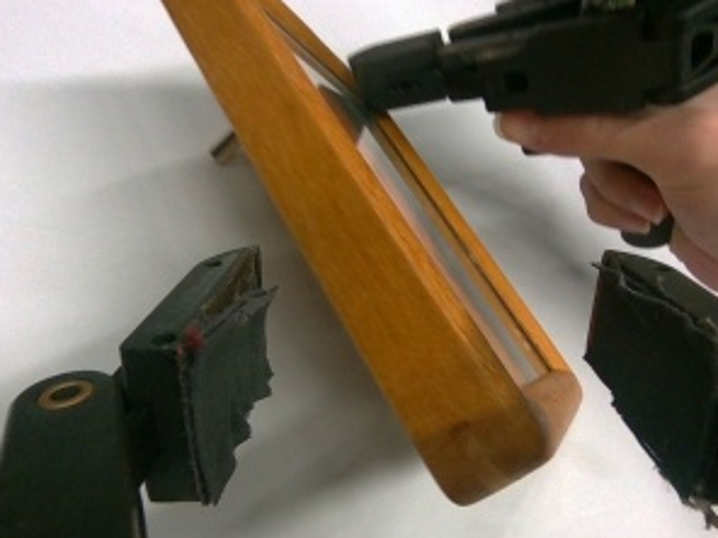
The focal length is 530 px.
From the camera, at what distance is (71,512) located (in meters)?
0.051

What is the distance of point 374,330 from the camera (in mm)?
104

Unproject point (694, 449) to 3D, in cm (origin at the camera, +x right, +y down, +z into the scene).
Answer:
(4.8, 2.6, 7.3)

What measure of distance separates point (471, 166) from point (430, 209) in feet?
0.326

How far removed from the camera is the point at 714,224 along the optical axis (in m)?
0.176

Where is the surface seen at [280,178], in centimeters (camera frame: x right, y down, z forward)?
(-1.7, -2.0, 11.7)

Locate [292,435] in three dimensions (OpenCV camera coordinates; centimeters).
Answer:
(-2.1, 5.2, 16.4)

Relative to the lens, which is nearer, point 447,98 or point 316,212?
point 316,212

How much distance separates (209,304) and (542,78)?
139 millimetres

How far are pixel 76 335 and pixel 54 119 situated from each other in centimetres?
9.0

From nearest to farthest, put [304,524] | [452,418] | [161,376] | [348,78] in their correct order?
[161,376] → [452,418] → [304,524] → [348,78]

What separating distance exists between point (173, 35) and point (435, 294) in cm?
21.1

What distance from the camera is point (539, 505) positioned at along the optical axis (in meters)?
0.181

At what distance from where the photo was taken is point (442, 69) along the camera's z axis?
7.81 inches

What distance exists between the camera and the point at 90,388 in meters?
0.068

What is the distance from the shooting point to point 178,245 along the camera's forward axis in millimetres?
187

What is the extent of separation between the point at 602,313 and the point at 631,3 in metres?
0.117

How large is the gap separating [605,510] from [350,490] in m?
0.099

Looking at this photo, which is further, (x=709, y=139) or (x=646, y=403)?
(x=709, y=139)

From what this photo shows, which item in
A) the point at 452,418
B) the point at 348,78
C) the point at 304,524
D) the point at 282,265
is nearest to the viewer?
the point at 452,418

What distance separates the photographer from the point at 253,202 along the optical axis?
211 mm

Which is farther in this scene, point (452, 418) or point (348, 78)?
point (348, 78)

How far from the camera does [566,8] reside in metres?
0.194
